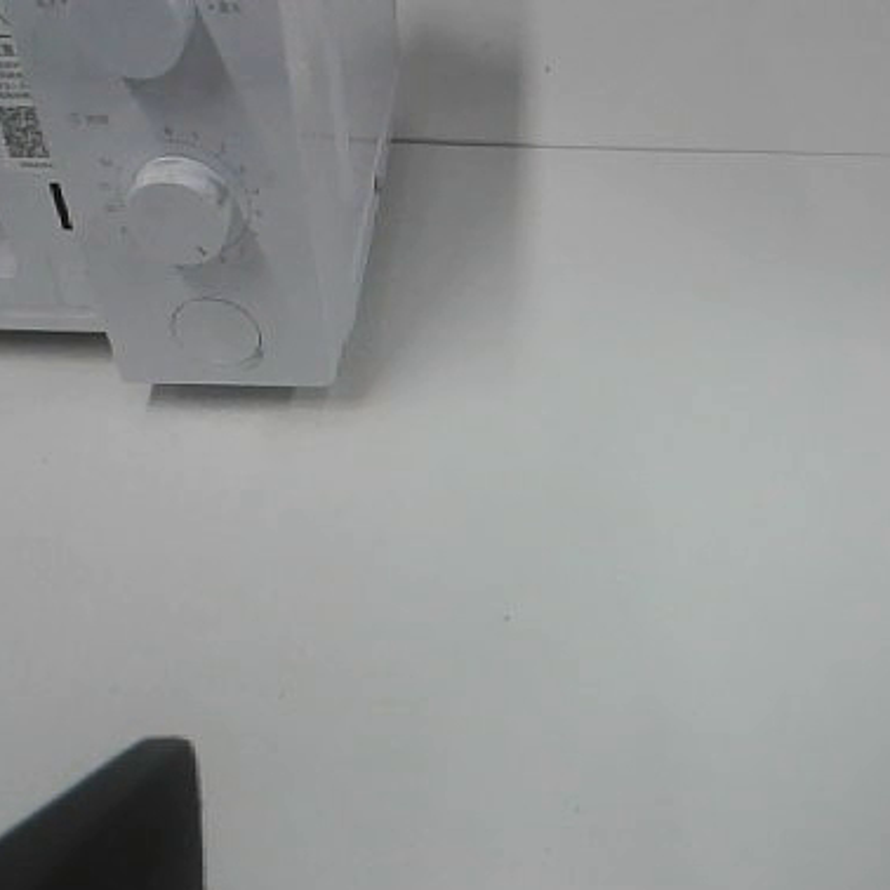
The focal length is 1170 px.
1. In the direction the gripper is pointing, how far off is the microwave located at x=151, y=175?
13.8 inches.
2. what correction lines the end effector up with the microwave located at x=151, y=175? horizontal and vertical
Approximately 5.9 inches left and 1.4 inches up.
